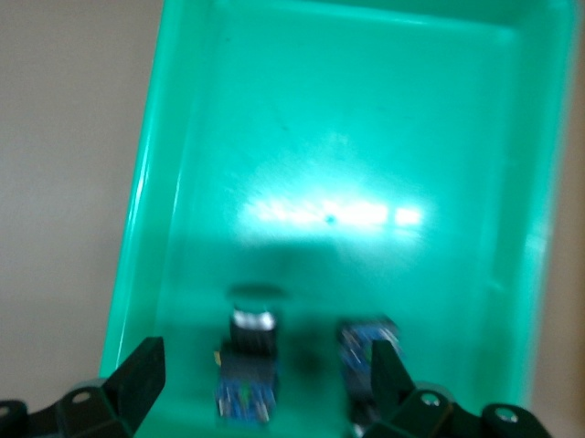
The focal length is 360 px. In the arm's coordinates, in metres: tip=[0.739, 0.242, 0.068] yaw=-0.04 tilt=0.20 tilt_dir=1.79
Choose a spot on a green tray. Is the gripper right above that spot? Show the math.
Green tray: pixel (348, 157)
Going straight down, the gripper lands at: (283, 318)
Offset right in the image ~ 0.046 m
Offset up in the image ~ 0.107 m
Image right, in the arm's axes = (cos(yaw), sin(yaw)) = (cos(-0.04), sin(-0.04)) = (0.999, -0.040)
Image up, in the arm's axes = (-sin(yaw), cos(yaw)) = (0.040, 0.999)
Move = offset right * image right + offset up * image up = 0.046 * (0.999, -0.040) + 0.107 * (0.040, 0.999) = (0.050, 0.105) m
Target = tip + move = (0.739, 0.242) + (0.050, 0.105) = (0.789, 0.347) m
Distance to move = sqrt(0.050**2 + 0.105**2) = 0.116 m
Lined up (within 0.02 m)? 0.116 >= 0.02, so no
